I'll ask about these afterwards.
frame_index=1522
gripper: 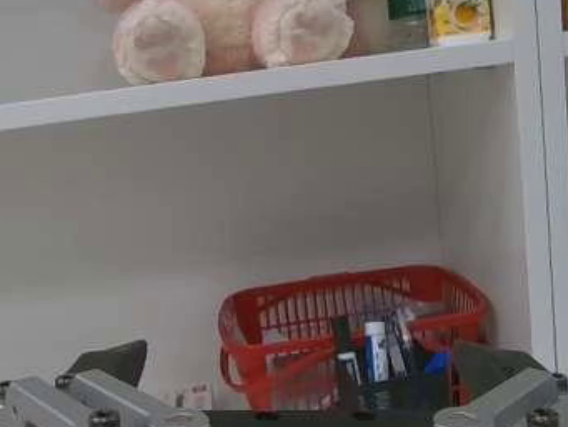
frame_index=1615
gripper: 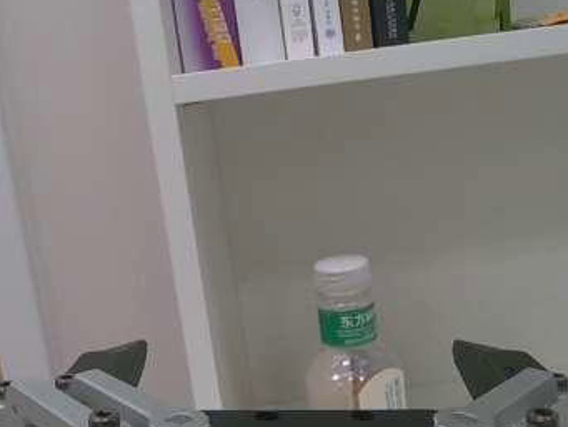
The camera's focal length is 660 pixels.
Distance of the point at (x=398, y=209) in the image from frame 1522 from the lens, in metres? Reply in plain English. Around 0.744m.
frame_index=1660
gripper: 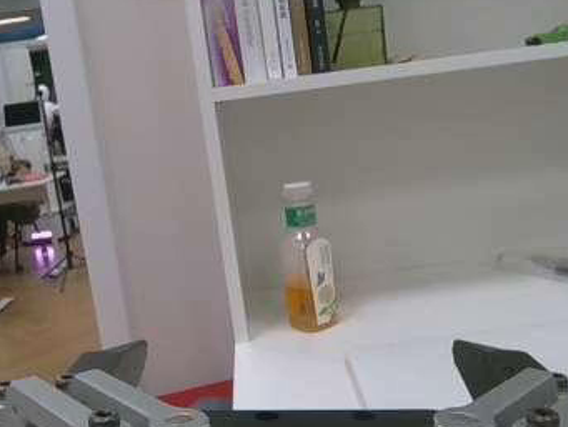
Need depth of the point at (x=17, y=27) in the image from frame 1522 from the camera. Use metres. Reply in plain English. Roughly 0.683m from the viewpoint.
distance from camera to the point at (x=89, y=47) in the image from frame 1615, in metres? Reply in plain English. Its depth is about 0.636m.
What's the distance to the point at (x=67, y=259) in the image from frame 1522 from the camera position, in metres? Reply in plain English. Somewhere near 0.731m.
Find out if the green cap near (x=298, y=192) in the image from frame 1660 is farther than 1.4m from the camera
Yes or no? No
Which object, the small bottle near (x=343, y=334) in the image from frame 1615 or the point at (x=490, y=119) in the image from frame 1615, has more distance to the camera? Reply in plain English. It's the point at (x=490, y=119) in the image from frame 1615.
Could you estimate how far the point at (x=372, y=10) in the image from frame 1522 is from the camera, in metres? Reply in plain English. The point at (x=372, y=10) in the image from frame 1522 sits about 0.684m away.
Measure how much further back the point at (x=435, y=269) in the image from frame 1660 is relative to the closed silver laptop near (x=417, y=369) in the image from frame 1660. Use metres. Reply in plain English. The gap is 0.397m.
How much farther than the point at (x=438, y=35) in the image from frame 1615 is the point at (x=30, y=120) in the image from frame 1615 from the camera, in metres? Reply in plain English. That's about 0.134m.
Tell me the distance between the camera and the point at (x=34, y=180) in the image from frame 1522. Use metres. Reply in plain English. Estimated at 0.713m.
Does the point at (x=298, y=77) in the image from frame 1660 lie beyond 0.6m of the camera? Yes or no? Yes
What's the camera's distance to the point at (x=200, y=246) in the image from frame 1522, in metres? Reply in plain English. The point at (x=200, y=246) in the image from frame 1522 sits about 0.737m away.
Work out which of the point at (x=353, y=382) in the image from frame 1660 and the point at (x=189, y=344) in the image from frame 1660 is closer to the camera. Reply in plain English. The point at (x=353, y=382) in the image from frame 1660 is closest.
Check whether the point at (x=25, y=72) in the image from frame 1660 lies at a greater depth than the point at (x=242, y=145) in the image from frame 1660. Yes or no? Yes
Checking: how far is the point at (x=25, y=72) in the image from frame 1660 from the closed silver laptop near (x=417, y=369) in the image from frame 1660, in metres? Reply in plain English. It comes to 4.922m.
